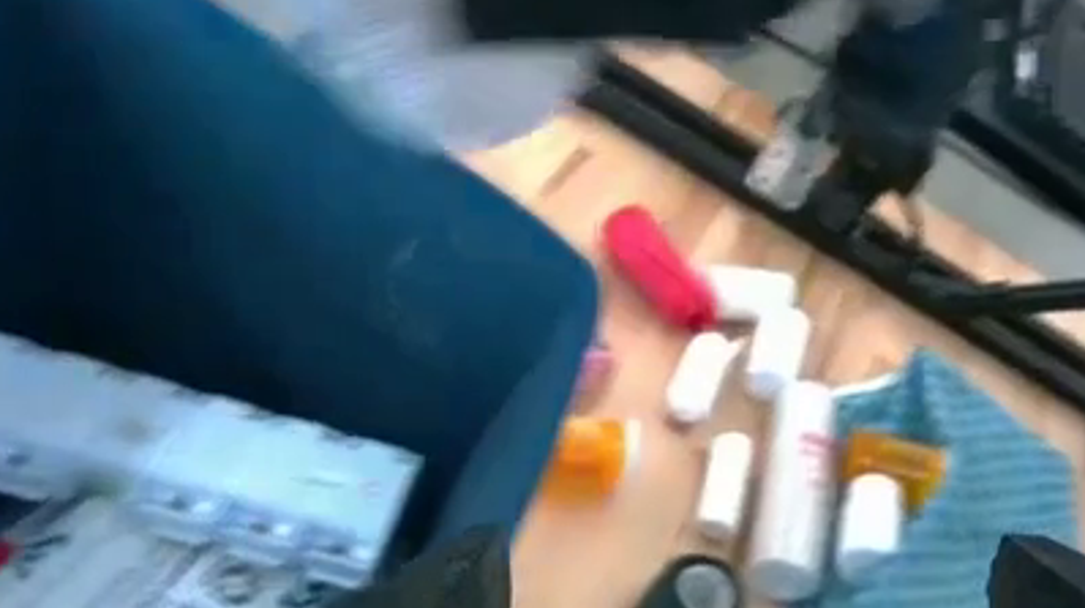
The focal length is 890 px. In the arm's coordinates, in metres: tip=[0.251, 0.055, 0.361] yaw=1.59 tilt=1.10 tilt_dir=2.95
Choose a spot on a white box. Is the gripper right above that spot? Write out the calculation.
White box: pixel (121, 443)
Going straight down, the gripper lands: below the image
Error right in the image ≈ -0.141 m
Error up in the image ≈ 0.151 m
Image right, in the arm's axes = (cos(yaw), sin(yaw)) = (cos(1.59), sin(1.59)) = (-0.019, 1.000)
Image up, in the arm's axes = (-sin(yaw), cos(yaw)) = (-1.000, -0.019)
Move = error right × image right + error up × image up = -0.141 × (-0.019, 1.000) + 0.151 × (-1.000, -0.019) = (-0.148, -0.144) m
Target = tip + move = (0.251, 0.055) + (-0.148, -0.144) = (0.103, -0.089) m
Distance to move = √((-0.148)² + (-0.144)²) = 0.206 m
Lined up (within 0.02 m)? 0.206 ≥ 0.02, so no
